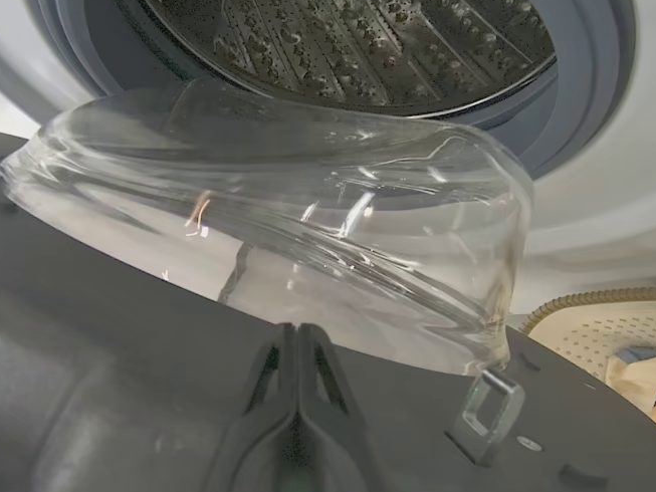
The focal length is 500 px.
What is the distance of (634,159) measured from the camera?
320mm

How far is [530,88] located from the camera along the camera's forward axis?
0.360m

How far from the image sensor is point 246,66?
0.434 m

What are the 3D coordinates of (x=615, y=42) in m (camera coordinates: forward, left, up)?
(0.220, -0.120, 0.085)

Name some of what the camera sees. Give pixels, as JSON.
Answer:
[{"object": "steel drum", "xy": [344, 7]}, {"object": "metal latch hook", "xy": [490, 410]}]

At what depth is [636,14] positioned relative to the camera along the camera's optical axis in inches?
8.11

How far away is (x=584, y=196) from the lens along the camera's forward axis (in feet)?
1.245

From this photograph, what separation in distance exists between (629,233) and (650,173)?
89mm

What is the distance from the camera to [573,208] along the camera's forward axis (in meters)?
0.401

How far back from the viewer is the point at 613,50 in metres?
0.224

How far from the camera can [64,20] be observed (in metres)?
0.258

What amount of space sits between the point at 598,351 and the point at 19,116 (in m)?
0.571

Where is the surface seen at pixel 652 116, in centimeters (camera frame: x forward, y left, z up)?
(27.5, -16.9, 6.8)
